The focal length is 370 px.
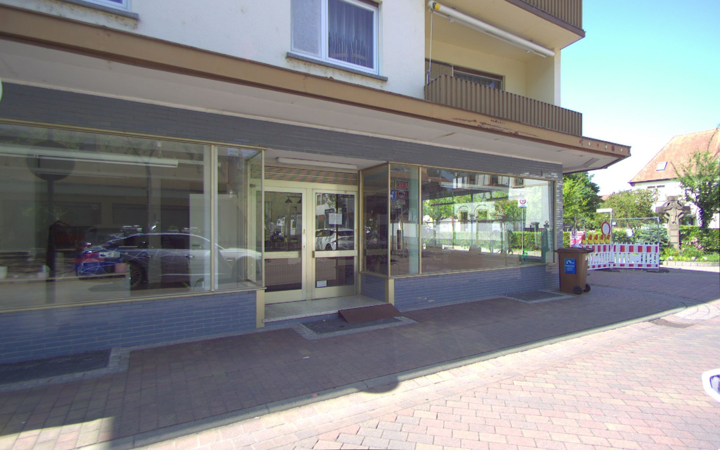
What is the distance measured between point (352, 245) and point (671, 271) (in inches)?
484

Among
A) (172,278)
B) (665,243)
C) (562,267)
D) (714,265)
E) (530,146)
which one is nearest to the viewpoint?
(530,146)

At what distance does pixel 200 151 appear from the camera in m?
5.32

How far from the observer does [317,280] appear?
7.38 metres

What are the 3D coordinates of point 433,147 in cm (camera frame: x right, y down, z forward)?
(145, -158, 754)

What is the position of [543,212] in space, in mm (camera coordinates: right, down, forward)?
(4773, -395, 9725)

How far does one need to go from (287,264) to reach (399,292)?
3017mm

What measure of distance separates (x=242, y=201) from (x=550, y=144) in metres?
6.20

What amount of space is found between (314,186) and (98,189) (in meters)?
8.07

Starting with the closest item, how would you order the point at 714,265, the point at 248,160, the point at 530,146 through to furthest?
the point at 248,160, the point at 530,146, the point at 714,265

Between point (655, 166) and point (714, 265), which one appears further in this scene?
point (655, 166)

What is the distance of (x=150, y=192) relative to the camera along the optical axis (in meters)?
9.51

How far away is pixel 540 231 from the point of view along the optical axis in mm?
9816

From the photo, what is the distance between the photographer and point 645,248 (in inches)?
581

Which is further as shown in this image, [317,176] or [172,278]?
[172,278]

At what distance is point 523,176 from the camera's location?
9.09 m

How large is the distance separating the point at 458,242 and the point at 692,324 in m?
23.0

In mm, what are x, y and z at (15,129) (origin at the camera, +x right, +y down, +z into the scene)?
(-4336, -1174, 4614)

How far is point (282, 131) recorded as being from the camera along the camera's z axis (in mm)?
5823

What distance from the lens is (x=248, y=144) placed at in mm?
5509

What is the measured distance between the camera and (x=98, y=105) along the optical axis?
15.2ft

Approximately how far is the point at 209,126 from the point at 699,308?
9465 millimetres
